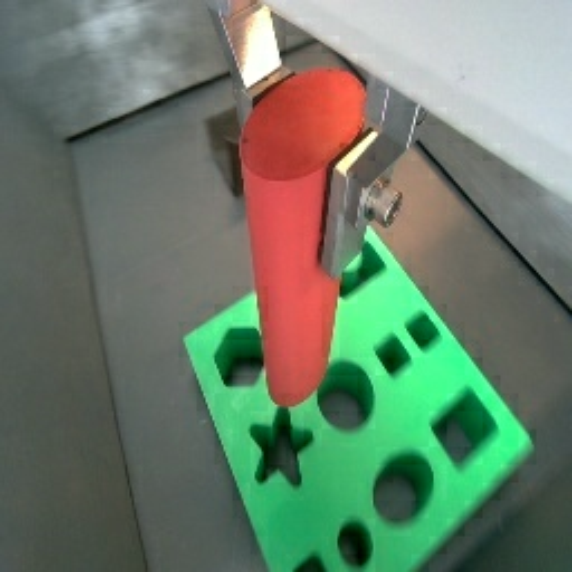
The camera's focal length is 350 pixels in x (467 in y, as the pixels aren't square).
Question: what is distance of the surface at (186, 255) to the camera
Answer: approximately 46.3 centimeters

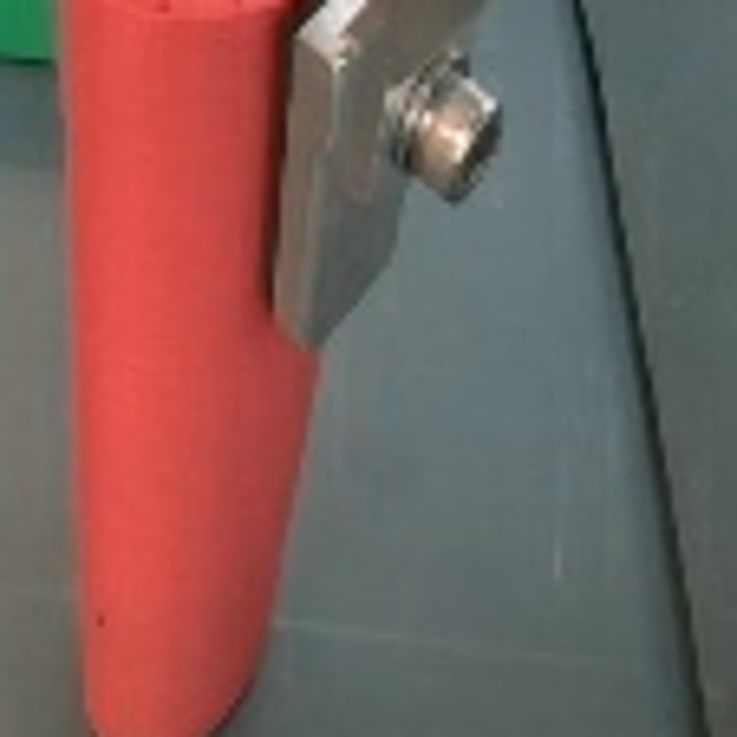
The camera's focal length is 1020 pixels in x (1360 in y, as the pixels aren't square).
Question: what is distance of the surface at (218, 525) to the camera
Answer: approximately 17.5 centimeters

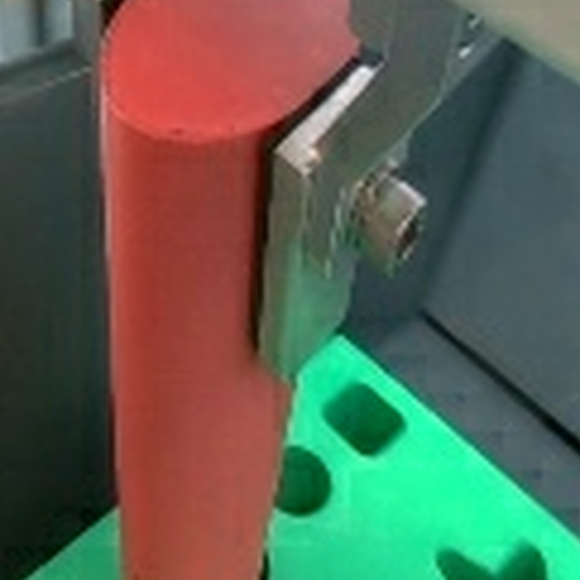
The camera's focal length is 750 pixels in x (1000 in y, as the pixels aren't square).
Question: what is distance of the surface at (35, 472) to the camera
Answer: approximately 26.6 centimeters

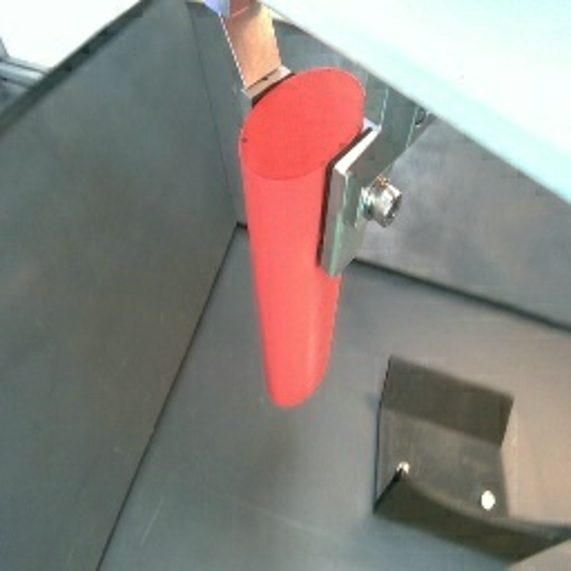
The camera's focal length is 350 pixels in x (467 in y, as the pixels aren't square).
Question: what is distance of the surface at (112, 248) to the camera
Answer: approximately 32.3 centimeters

